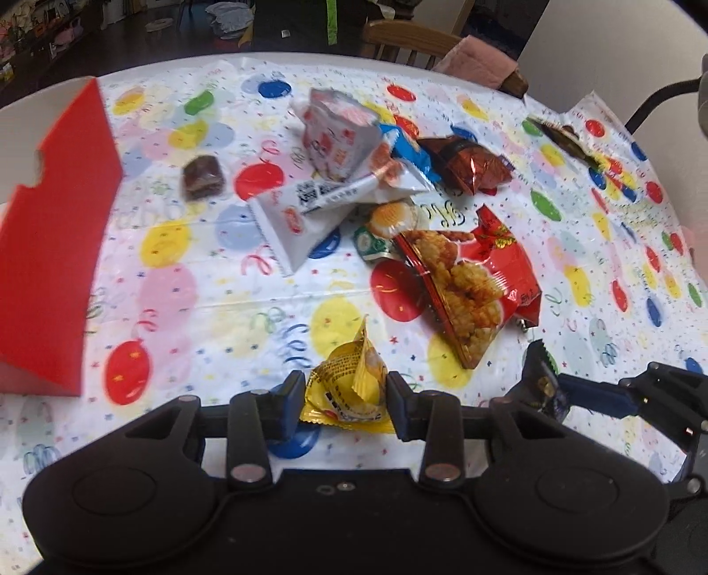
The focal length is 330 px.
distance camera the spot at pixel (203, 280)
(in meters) About 0.21 meters
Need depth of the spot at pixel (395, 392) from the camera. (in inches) About 5 inches
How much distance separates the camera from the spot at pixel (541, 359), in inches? About 6 inches
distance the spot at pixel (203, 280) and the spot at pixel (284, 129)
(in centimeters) About 19 centimeters
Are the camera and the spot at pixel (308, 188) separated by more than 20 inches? No
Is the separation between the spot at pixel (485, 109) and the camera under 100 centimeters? Yes
